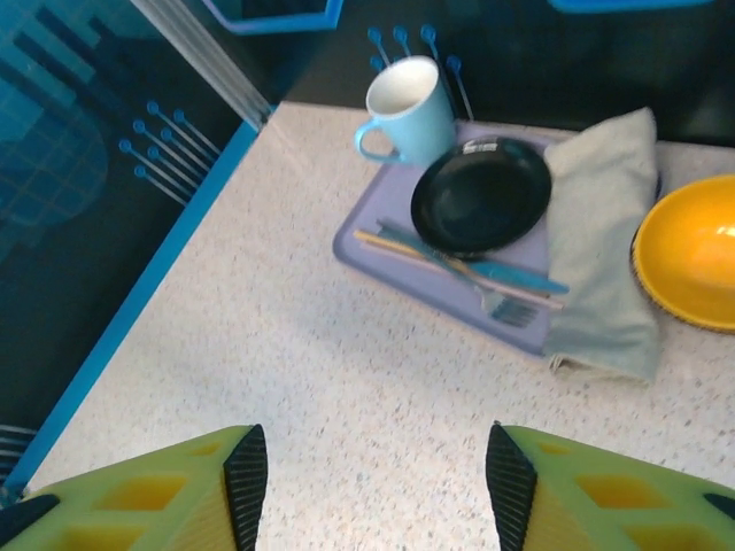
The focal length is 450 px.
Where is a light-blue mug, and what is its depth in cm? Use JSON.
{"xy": [404, 119], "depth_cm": 46.8}
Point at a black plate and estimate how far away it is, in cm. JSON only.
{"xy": [478, 200], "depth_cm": 48.6}
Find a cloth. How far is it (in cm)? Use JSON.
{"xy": [603, 338], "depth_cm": 34.7}
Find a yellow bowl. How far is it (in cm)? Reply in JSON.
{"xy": [685, 240], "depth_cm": 34.0}
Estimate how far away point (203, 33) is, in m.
0.686
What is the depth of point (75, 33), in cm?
59.2
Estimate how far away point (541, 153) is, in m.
0.472
